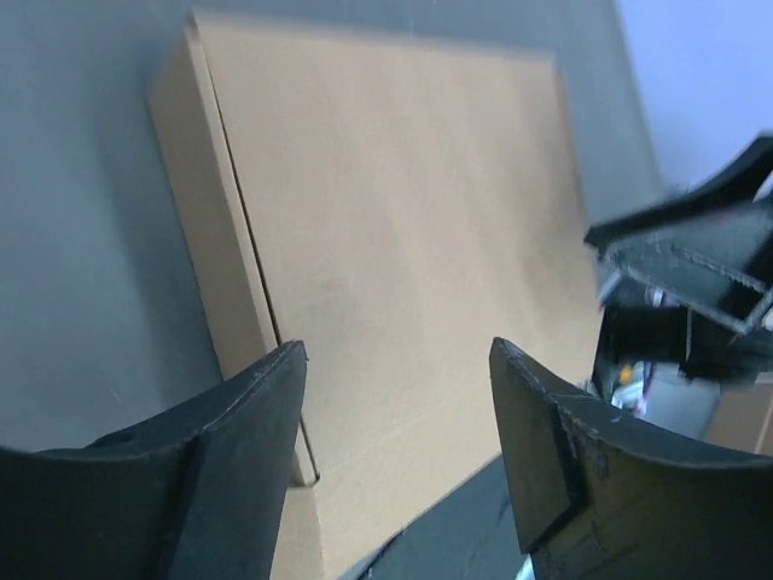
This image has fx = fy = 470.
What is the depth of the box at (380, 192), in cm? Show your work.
Physical size ~ 23.1 cm
Edge pixels: (338, 30), (457, 485)
Size in pixels = sqrt((457 - 338)**2 + (485 - 30)**2) = 470 px
Distance from the camera = focal length * physical size / size in pixels = 470 * 23.1 / 470 = 23.1 cm
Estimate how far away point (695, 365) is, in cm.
39.5
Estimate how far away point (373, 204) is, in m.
0.213
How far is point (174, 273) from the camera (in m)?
0.219
